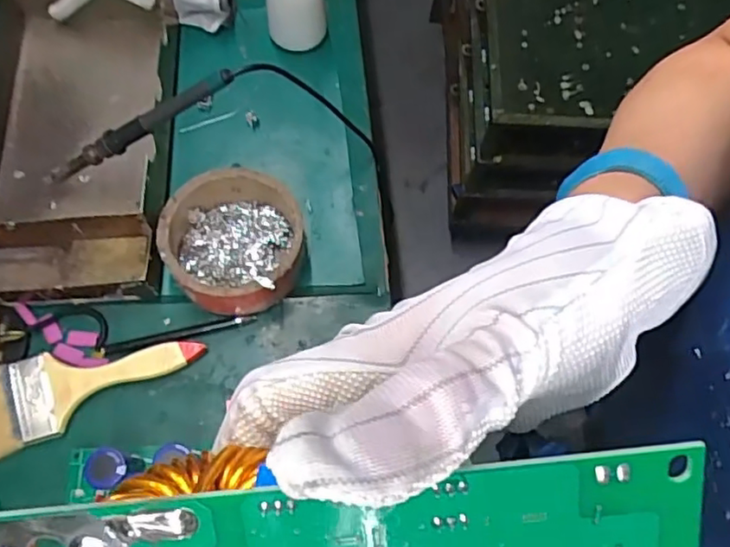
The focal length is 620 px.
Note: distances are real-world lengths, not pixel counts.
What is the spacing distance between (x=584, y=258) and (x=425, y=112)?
4.852 ft

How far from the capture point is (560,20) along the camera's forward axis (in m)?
1.136

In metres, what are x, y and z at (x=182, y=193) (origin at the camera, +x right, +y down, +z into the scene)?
(-0.161, -0.071, 0.548)

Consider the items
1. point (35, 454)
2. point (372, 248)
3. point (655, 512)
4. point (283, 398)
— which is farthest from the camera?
point (372, 248)

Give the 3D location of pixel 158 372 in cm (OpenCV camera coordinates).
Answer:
(-17.7, 8.5, 53.1)

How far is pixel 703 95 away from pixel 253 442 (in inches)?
9.66

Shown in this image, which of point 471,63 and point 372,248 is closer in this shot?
point 372,248

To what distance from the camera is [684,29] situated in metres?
1.160

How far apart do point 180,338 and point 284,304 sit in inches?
3.82

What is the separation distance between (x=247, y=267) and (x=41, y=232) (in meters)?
0.177

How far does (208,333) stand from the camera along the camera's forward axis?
554 mm

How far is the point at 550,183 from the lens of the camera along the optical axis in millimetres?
1257

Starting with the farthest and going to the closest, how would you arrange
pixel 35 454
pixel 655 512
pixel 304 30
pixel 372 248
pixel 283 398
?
1. pixel 304 30
2. pixel 372 248
3. pixel 35 454
4. pixel 283 398
5. pixel 655 512

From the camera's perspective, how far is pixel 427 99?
1.586m

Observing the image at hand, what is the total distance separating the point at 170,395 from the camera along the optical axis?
53.4cm

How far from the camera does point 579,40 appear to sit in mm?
1124

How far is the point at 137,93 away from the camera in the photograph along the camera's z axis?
62.8cm

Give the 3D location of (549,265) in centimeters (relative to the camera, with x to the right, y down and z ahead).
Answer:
(4.6, -0.2, 15.3)

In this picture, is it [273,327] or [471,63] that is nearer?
[273,327]

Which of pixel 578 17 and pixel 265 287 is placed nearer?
pixel 265 287

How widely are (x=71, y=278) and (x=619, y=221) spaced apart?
49.2 centimetres

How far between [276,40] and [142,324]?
340 mm

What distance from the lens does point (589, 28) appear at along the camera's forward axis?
112.6 cm
